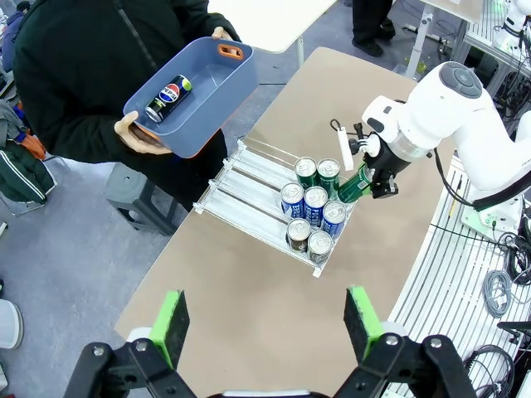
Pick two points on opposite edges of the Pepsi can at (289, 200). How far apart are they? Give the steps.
Physical size ≈ 4.7 cm
Edge pixels: (282, 201), (303, 199)
Size in the image = √((303 - 282)² + (201 - 199)²) = 21 px
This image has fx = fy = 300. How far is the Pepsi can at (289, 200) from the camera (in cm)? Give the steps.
Distance from the camera = focal length · physical size / size in the image = 300 · 4.7 / 21 = 67.1 cm
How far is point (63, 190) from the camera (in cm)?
201.2
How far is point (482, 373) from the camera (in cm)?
63.4
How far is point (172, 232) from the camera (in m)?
1.740
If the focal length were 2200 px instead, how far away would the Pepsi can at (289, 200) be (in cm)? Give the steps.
Distance from the camera = focal length · physical size / size in the image = 2200 · 4.7 / 21 = 492.4 cm
